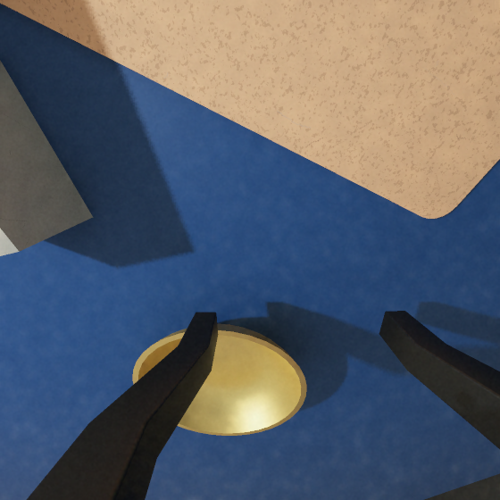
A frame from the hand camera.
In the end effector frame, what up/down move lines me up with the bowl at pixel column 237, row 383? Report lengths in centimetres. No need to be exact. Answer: Moving 7 cm down aligns it.
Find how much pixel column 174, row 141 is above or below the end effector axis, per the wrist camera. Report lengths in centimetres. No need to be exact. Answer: Roughly 7 cm up.
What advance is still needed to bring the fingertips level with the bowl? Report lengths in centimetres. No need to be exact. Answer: 3 cm along the approach axis.
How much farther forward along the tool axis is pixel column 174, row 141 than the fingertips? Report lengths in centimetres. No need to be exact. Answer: 2 cm more.
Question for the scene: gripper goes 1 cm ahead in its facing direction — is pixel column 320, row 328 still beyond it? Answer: Yes
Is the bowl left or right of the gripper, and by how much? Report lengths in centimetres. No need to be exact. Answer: Close to 3 cm to the left.
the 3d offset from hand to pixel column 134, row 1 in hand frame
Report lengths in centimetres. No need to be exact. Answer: 6 cm to the left, 11 cm up and 1 cm forward in the hand's frame.
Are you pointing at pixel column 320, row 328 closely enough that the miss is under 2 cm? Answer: No
